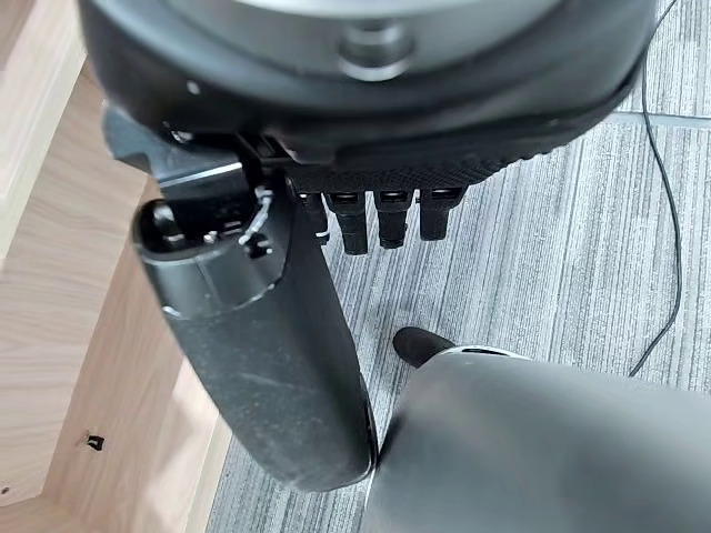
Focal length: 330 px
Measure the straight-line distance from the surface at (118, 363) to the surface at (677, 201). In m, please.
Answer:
0.975 metres
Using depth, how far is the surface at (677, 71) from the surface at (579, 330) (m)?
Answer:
0.477 metres
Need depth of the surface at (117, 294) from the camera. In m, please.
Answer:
0.642 metres
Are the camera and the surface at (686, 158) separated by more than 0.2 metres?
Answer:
yes
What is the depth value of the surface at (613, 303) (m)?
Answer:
0.513 metres
